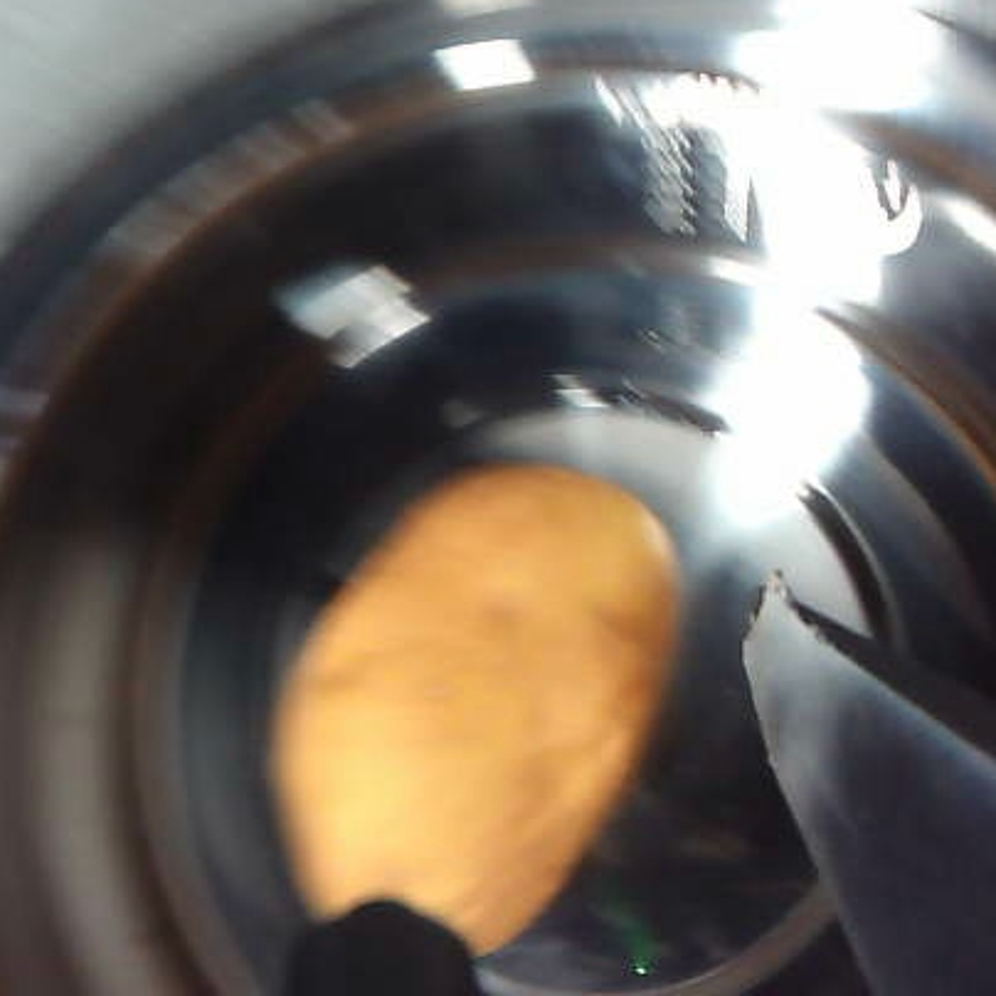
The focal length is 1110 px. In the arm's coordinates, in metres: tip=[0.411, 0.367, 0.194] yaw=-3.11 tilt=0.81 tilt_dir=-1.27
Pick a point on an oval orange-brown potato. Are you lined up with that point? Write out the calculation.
Oval orange-brown potato: pixel (474, 686)
Spot straight below the gripper: (453, 689)
Gap right in the picture ≈ 0.003 m
Gap up in the picture ≈ 0.000 m
Picture right, in the arm's axes = (cos(yaw), sin(yaw)) = (cos(-3.11), sin(-3.11)) = (-1.000, -0.032)
Picture up, in the arm's axes = (-sin(yaw), cos(yaw)) = (0.032, -1.000)
Move = gap right × picture right + gap up × picture up = 0.003 × (-1.000, -0.032) + 0.000 × (0.032, -1.000) = (-0.003, 0.000) m
New position = tip + move = (0.411, 0.367) + (-0.003, 0.000) = (0.408, 0.367) m
Distance to move = √((-0.003)² + 0.000²) = 0.003 m
Lined up (within 0.02 m)? 0.003 < 0.02, so yes
